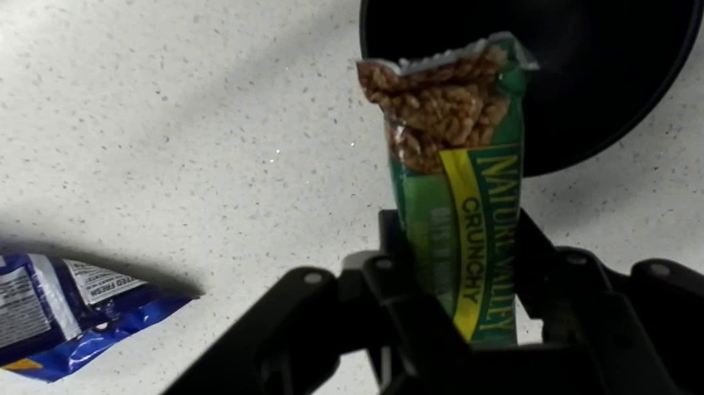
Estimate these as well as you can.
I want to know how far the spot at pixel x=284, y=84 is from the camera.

It's roughly 24.8 centimeters from the lens.

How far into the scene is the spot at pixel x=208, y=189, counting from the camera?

Estimated at 28.1 centimeters.

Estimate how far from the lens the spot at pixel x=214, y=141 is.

About 26.6 centimeters.

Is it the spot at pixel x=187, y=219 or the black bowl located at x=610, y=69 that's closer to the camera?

The black bowl located at x=610, y=69, it seems.

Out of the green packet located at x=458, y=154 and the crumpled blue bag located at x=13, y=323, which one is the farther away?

The crumpled blue bag sits farther back.

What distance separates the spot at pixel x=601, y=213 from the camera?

I'd estimate 27.7 centimeters.

